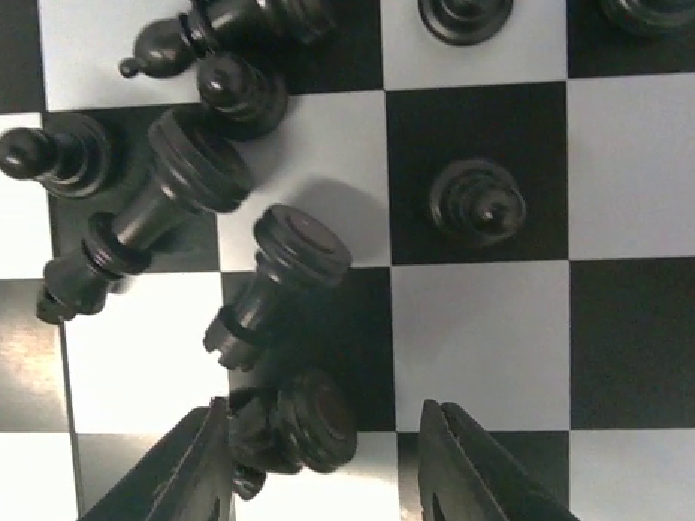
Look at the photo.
[INFO] the spot at pixel (183,378) camera depth: 0.11 metres
[INFO] the spot at pixel (94,215) distance from lens: 0.10 metres
[INFO] 3D dist the spot at pixel (425,90) to the spot at pixel (94,215): 0.06 metres
[INFO] the spot at pixel (328,158) / the spot at pixel (329,315) distance: 0.03 metres
[INFO] the spot at pixel (425,90) camera range: 0.10 metres
